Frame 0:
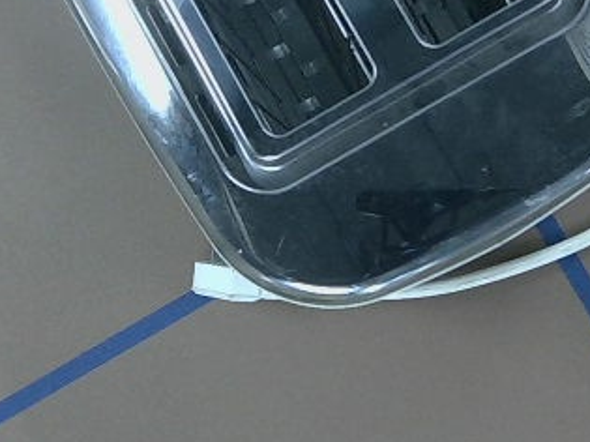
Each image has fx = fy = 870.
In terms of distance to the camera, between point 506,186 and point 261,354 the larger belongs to point 261,354.
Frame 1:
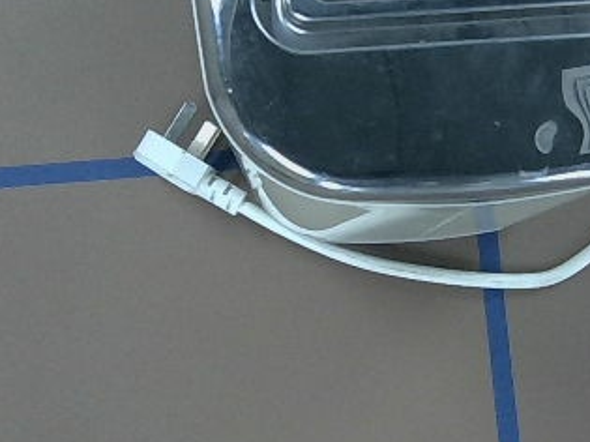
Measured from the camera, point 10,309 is 42.8 centimeters away.
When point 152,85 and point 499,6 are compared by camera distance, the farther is point 152,85.
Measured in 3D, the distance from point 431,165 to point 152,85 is 22.8 centimeters.
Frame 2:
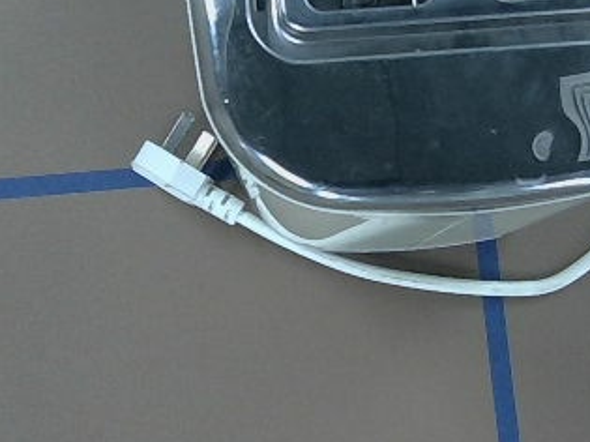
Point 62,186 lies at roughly 43.3 centimeters from the camera.
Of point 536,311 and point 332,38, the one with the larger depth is point 536,311.
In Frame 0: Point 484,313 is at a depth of 42.6 centimeters.
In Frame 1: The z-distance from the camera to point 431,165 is 24.4 centimeters.
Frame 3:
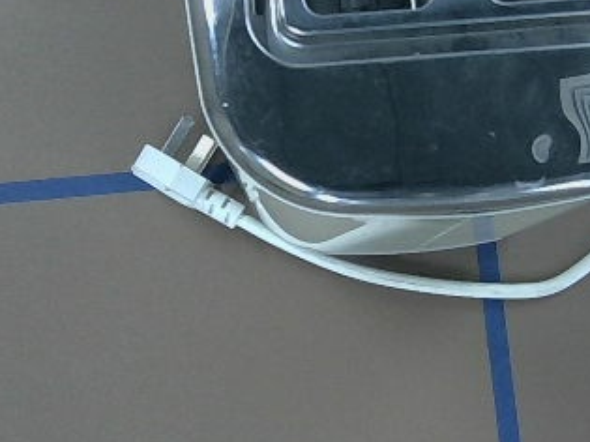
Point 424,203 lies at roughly 24.6 centimeters from the camera.
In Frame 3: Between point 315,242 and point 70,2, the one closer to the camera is point 315,242.
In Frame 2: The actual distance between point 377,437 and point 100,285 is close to 15.2 centimeters.
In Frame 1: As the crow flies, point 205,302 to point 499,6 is 23.0 centimeters.
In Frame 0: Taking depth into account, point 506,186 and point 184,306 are 24.1 centimeters apart.
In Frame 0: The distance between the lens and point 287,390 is 44.1 centimeters.
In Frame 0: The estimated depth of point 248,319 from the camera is 44.6 centimeters.
